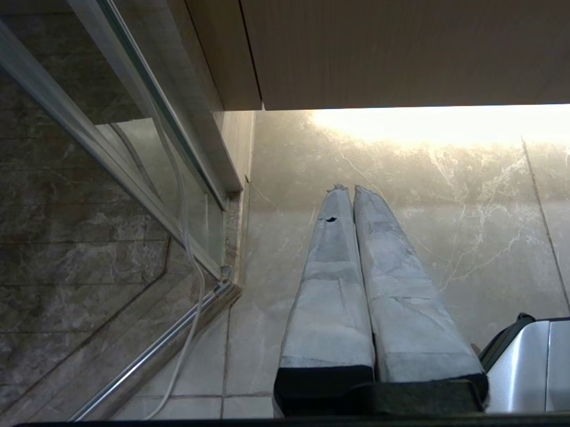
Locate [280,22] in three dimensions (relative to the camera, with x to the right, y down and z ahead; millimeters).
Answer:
(-5, -212, 426)

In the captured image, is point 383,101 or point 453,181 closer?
point 383,101

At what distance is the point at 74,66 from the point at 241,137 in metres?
0.38

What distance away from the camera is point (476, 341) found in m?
0.57

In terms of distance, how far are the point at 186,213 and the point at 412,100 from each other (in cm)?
34.5

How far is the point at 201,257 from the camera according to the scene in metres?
0.52

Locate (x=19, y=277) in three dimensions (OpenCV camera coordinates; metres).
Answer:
(-0.425, 0.103, 0.641)

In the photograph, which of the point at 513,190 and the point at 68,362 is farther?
the point at 513,190

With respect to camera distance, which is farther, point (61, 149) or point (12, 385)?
point (61, 149)

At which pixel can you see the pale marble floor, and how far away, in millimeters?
(471, 225), 649 millimeters

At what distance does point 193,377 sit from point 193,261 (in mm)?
209

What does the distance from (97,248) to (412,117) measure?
2.078 ft

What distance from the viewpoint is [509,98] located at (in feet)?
1.70

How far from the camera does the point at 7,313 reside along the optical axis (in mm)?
617

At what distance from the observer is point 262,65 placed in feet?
1.58

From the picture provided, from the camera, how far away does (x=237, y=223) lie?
0.65 m

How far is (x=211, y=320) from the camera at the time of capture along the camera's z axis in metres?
0.60

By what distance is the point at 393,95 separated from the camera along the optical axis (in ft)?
1.70
